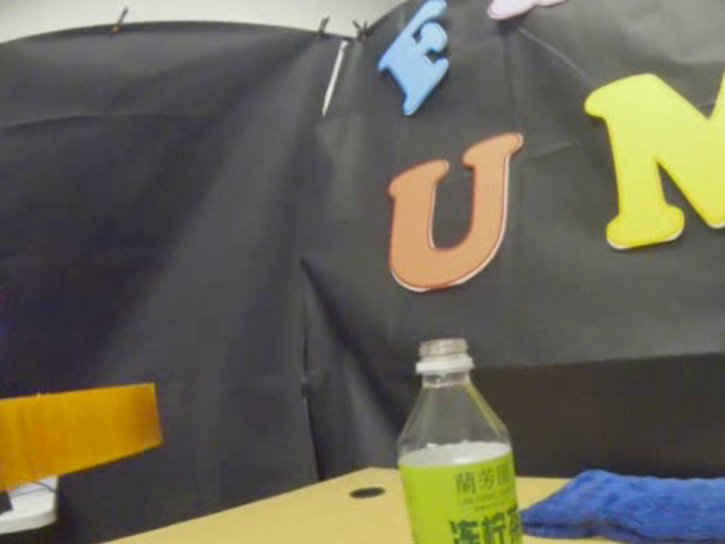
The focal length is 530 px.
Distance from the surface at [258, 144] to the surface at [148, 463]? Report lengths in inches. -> 34.8 inches.
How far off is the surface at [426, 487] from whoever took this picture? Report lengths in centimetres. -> 22.6 centimetres.
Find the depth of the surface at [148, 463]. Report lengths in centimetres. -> 94.0 centimetres.
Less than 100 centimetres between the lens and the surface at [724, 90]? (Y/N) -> Y.
